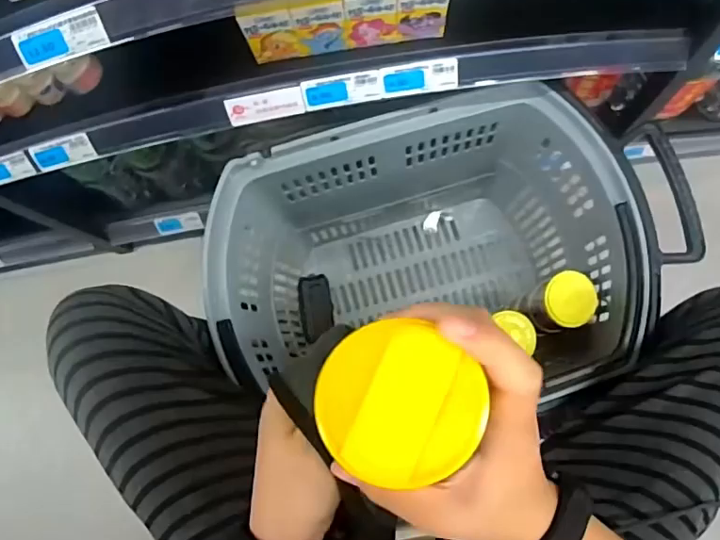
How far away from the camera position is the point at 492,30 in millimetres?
531

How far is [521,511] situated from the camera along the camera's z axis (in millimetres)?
246

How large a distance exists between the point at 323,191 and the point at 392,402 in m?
0.552

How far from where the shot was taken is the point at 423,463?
0.207 metres

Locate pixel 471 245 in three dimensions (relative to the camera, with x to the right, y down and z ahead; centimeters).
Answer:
(18.2, -3.9, 93.7)

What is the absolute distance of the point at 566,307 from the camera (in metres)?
0.634

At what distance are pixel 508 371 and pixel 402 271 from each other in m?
0.735

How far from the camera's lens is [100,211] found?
0.992 meters

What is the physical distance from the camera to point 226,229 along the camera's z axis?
0.634 metres

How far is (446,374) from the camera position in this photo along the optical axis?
21.5 centimetres

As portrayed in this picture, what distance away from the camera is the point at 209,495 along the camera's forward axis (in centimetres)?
44.4

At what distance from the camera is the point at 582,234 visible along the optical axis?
2.336 ft

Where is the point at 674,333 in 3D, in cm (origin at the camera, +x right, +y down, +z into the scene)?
(31.7, 6.4, 52.0)

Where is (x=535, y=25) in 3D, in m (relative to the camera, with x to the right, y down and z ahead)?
(0.179, -0.248, 0.532)
